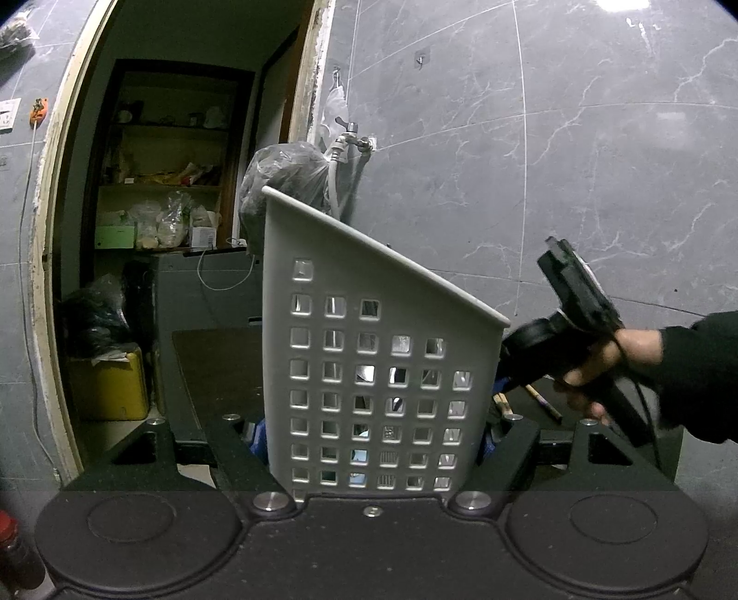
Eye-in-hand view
the point at [224, 147] distance from viewpoint = 180 cm.
nearer item, the point at [134, 132] vs the point at [581, 118] = The point at [581, 118].
the point at [615, 237] camera distance = 40 cm.
camera-to-point at [617, 81] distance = 34 cm.
depth at the point at [612, 114] = 36 cm.
distance from camera to the point at [532, 207] = 51 cm.
